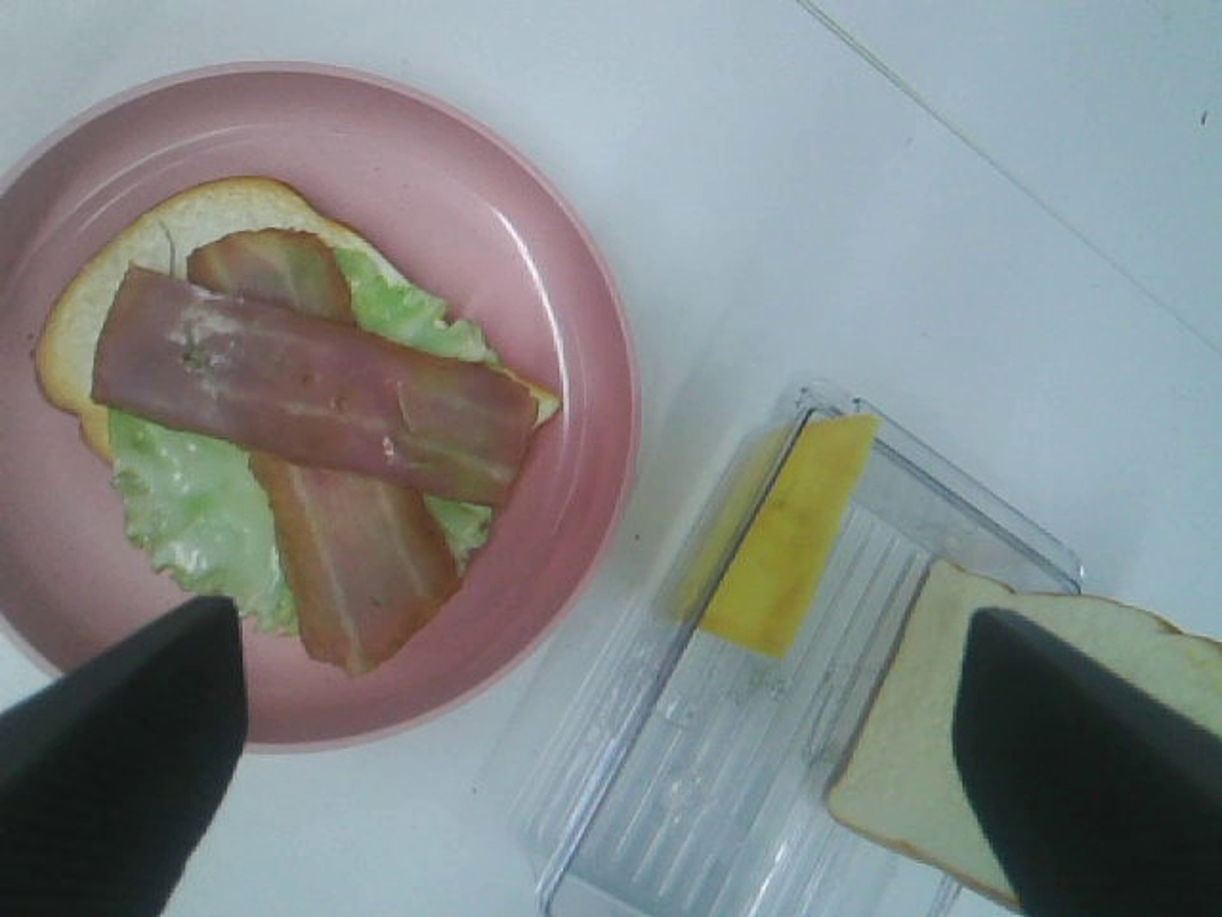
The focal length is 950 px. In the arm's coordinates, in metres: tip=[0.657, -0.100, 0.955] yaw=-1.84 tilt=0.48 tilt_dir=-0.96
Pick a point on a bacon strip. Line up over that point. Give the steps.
Bacon strip: pixel (252, 373)
Going straight down, the gripper lands at: (410, 523)
Error right in the image ≈ -0.045 m
Error up in the image ≈ 0.045 m
Image right, in the arm's axes = (cos(yaw), sin(yaw)) = (cos(-1.84), sin(-1.84)) = (-0.266, -0.964)
Image up, in the arm's axes = (-sin(yaw), cos(yaw)) = (0.964, -0.266)
Move = error right × image right + error up × image up = -0.045 × (-0.266, -0.964) + 0.045 × (0.964, -0.266) = (0.055, 0.031) m
Goal = tip + move = (0.657, -0.100) + (0.055, 0.031) = (0.712, -0.069) m
Distance to move = √(0.055² + 0.031²) = 0.063 m
Lined up before moving (within 0.02 m)? 0.063 ≥ 0.02, so no
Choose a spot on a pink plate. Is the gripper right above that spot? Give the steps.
Pink plate: pixel (388, 161)
Going straight down, the gripper lands at: (410, 523)
Error right in the image ≈ -0.003 m
Error up in the image ≈ 0.117 m
Image right, in the arm's axes = (cos(yaw), sin(yaw)) = (cos(-1.84), sin(-1.84)) = (-0.266, -0.964)
Image up, in the arm's axes = (-sin(yaw), cos(yaw)) = (0.964, -0.266)
Move = error right × image right + error up × image up = -0.003 × (-0.266, -0.964) + 0.117 × (0.964, -0.266) = (0.114, -0.028) m
Goal = tip + move = (0.657, -0.100) + (0.114, -0.028) = (0.771, -0.128) m
Distance to move = √(0.114² + (-0.028)²) = 0.117 m
Lined up (within 0.02 m)? 0.117 ≥ 0.02, so no
